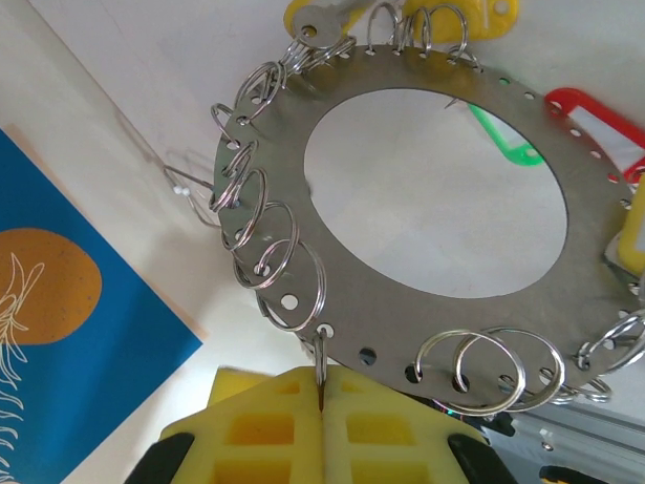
How far away from the viewer does the red tag at column 601, row 123 sit? -> 15.7 cm
What's the depth to the point at column 370, row 257? -> 35.5 cm
quick q: the yellow tag at column 467, row 12 farther from cam than the point at column 81, row 42? -> no
How far is the point at column 64, row 224 from me, looking through this camera? -> 56.0 cm
